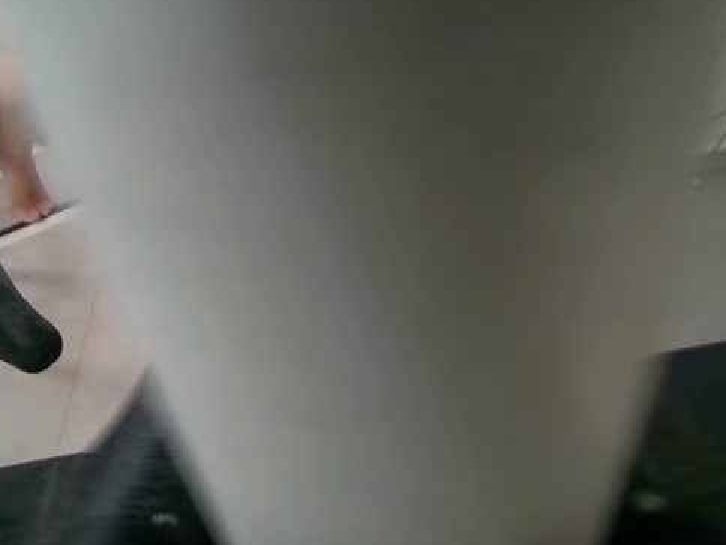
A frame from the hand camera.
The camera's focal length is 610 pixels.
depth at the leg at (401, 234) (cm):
5
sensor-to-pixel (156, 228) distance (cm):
6
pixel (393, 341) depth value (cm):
6
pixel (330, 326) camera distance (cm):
6
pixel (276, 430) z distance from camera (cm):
6
